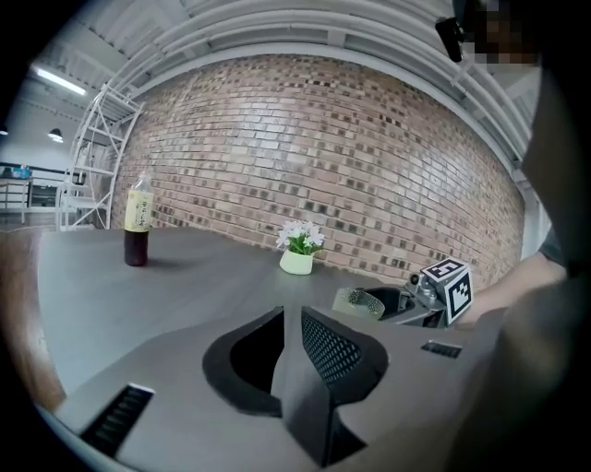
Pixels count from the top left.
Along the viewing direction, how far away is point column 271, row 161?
The depth is 742 mm.
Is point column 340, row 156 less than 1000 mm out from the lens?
yes
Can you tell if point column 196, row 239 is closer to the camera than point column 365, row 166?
yes
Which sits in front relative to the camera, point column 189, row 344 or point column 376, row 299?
Point column 189, row 344, I think.
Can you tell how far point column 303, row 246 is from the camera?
Depth: 505 mm.
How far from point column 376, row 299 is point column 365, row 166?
Around 752 mm, point to point.
